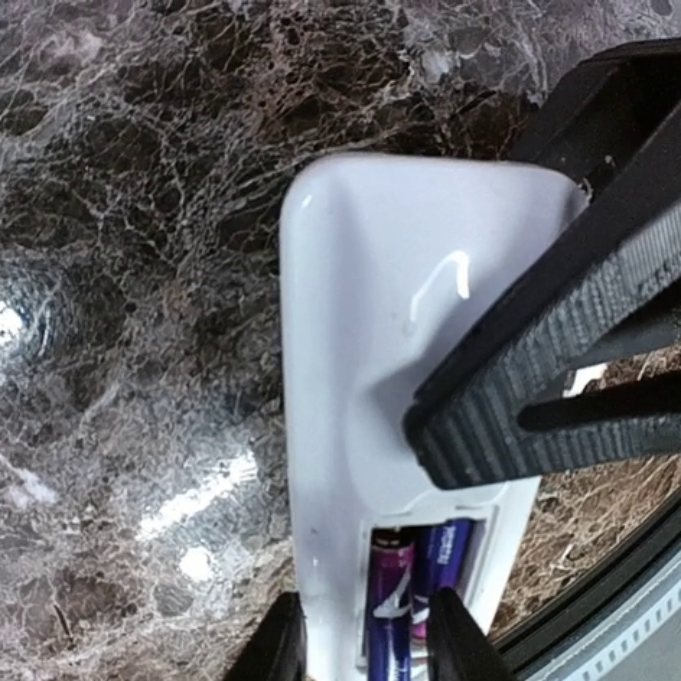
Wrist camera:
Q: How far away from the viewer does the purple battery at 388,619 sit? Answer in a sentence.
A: The purple battery at 388,619 has a depth from the camera of 9 cm.
